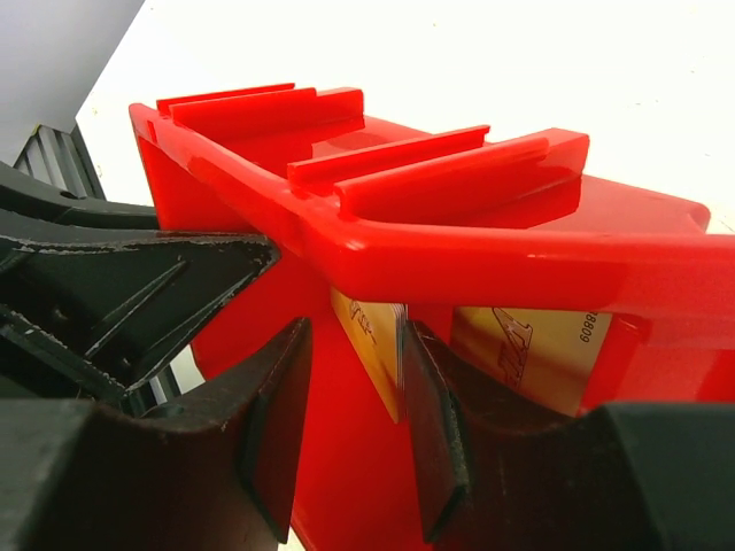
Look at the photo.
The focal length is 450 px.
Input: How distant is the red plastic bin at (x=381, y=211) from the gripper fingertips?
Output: roughly 7.1 cm
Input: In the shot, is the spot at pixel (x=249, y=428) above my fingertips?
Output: no
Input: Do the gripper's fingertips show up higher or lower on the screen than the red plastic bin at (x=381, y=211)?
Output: lower
